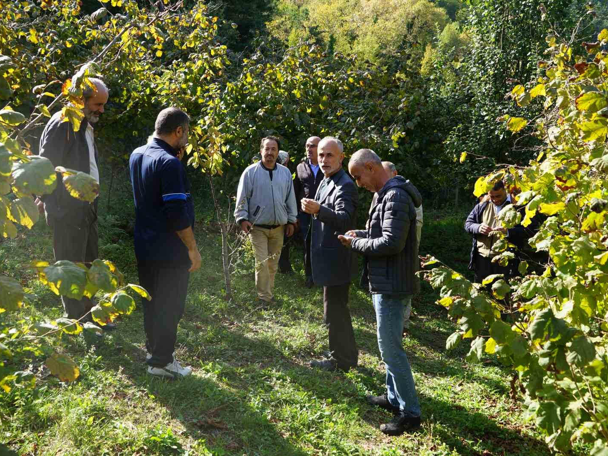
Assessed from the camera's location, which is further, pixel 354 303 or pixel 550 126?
pixel 354 303

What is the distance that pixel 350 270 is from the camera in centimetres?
464

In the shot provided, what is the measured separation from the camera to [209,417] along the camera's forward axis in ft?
12.5

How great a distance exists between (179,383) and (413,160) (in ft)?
19.6

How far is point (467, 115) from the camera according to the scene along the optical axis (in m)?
12.5

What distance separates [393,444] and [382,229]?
1562 millimetres

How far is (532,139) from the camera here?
12967 millimetres

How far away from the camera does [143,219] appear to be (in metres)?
3.95

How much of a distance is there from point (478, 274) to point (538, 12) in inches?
335

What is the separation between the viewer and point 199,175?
10610 mm

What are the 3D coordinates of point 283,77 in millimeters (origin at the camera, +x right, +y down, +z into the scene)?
(-309, -2304, 7906)

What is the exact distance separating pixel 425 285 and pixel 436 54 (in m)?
17.5

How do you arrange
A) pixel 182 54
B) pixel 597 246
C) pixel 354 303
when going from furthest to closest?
pixel 182 54 → pixel 354 303 → pixel 597 246

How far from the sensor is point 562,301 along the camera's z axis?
2637 mm

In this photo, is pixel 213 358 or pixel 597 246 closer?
pixel 597 246

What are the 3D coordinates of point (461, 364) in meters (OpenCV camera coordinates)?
(1.71, 1.49, 5.65)

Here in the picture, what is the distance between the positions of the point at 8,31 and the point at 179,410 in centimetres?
291

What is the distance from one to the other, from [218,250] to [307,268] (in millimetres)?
2017

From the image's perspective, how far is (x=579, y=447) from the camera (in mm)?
3874

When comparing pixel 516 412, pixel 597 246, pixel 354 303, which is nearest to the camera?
pixel 597 246

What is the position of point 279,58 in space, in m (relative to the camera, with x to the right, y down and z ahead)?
(-0.51, -3.51, 10.68)

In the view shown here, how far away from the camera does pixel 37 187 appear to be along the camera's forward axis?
1.51 metres

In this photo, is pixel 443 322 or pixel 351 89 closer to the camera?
pixel 443 322
